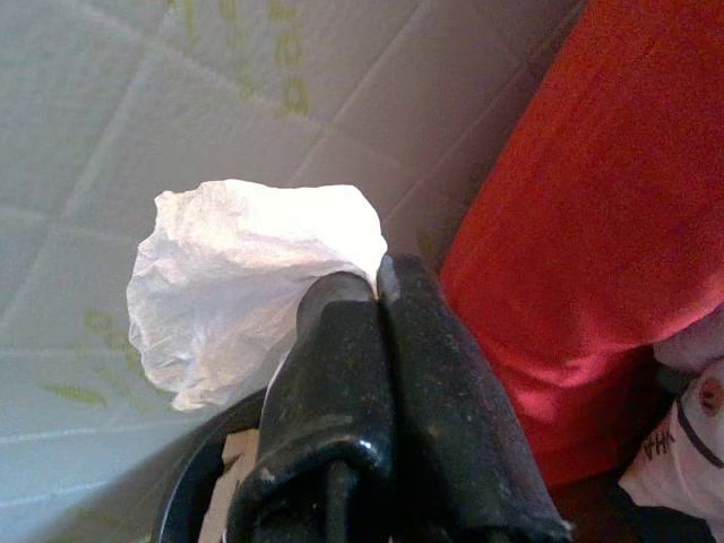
**Question:** For this image, determine the depth of the surface at <194, 304>.
**Answer:** 103 millimeters.

**Question:** In terms of distance from the camera, does the surface at <217, 324> exceed the surface at <269, 129>?
**Answer:** No.

**Question:** What distance is the surface at <236, 316> from the camera at?
**Answer:** 106 millimeters.

**Question:** How much more distant from the viewpoint is the surface at <66, 117> than the surface at <226, 243>?
**Answer:** 95 millimeters.

**Question:** Let me know whether the surface at <127, 158> is farther from the camera than 400 millimeters.
**Answer:** No.

